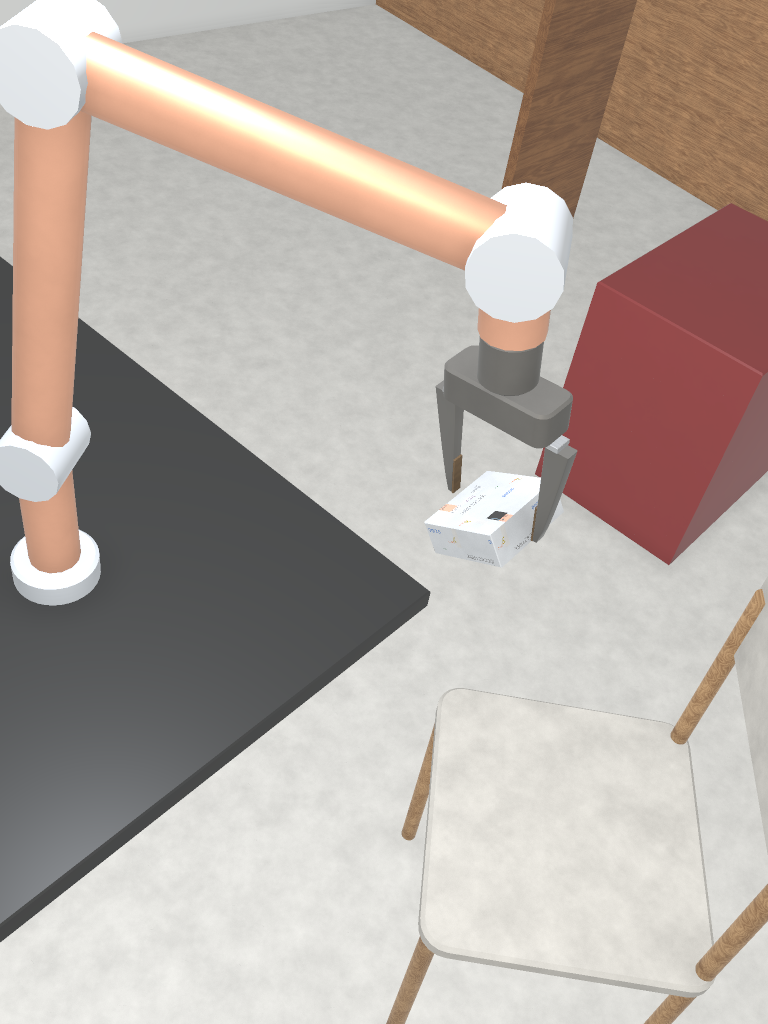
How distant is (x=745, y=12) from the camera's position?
365.8cm

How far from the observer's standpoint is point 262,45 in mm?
4563

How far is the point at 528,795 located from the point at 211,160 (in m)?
1.136

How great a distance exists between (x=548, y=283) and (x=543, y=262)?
0.017m

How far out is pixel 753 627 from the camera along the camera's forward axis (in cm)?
146.7

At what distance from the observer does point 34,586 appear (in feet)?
3.681

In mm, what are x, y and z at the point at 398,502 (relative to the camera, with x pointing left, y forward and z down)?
(-37, 2661, -24)

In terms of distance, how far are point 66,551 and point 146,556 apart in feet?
0.376

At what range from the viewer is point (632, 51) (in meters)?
4.072

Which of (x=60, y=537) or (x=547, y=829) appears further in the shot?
(x=547, y=829)

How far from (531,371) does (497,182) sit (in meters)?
3.350

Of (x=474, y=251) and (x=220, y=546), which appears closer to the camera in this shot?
(x=474, y=251)

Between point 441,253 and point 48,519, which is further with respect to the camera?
point 48,519

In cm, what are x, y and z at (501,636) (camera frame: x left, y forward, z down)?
(-27.2, 239.6, 28.8)

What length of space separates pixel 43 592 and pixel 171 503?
0.694 feet

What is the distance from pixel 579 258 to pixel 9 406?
267.6cm

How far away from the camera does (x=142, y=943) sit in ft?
5.923

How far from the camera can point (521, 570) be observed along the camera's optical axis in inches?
100.45

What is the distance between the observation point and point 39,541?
109.8 cm

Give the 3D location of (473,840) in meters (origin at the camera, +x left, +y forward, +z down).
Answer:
(-0.132, 1.523, 0.483)

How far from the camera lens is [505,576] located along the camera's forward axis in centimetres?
253.0

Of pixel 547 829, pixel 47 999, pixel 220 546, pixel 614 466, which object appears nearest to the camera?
pixel 220 546

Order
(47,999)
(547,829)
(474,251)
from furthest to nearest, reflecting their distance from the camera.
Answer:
(47,999), (547,829), (474,251)
